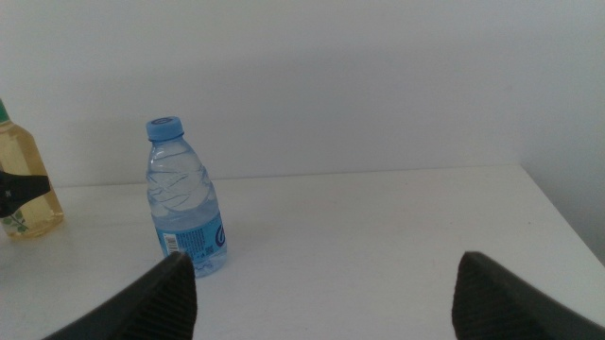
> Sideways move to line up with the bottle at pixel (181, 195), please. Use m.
0.122 meters left.
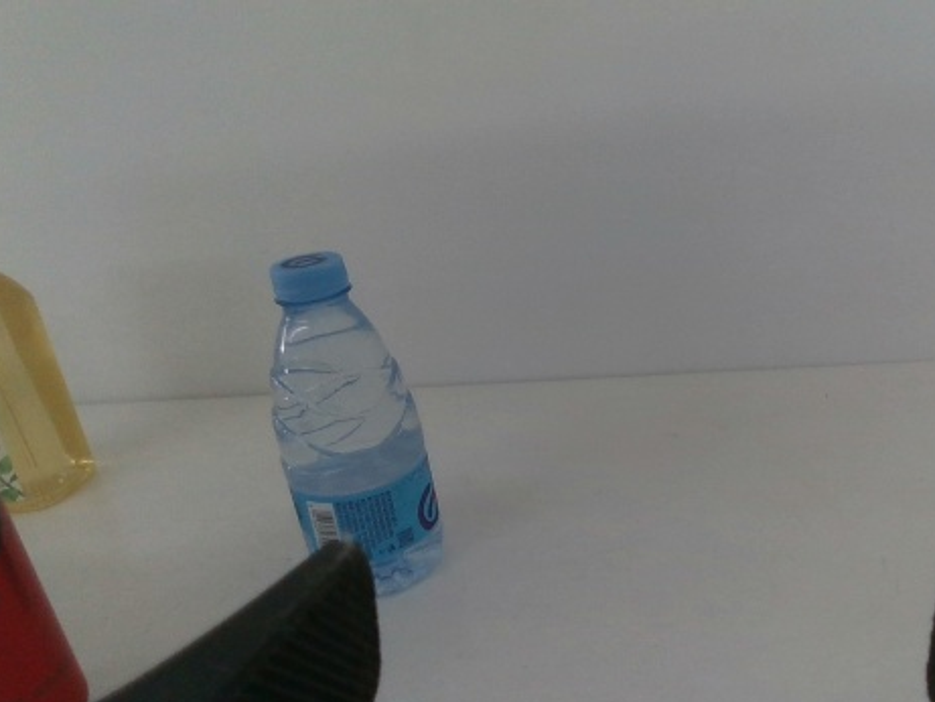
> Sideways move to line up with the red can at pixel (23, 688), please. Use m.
0.224 meters left.
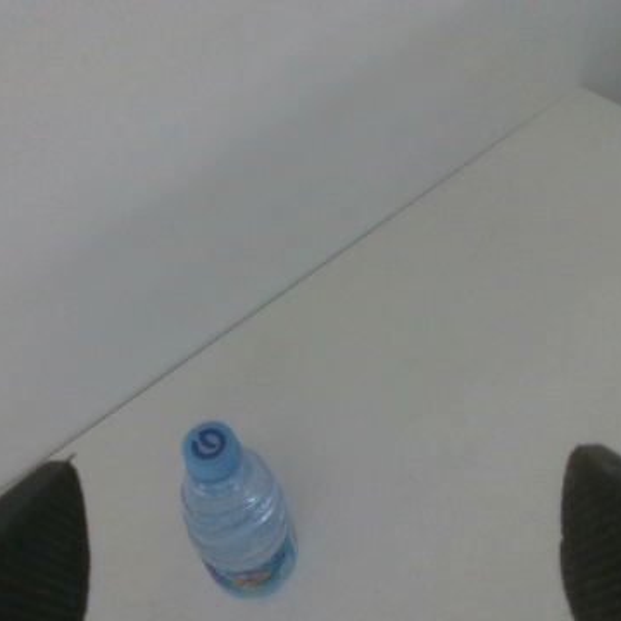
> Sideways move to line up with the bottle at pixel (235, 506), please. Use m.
0.040 meters left.
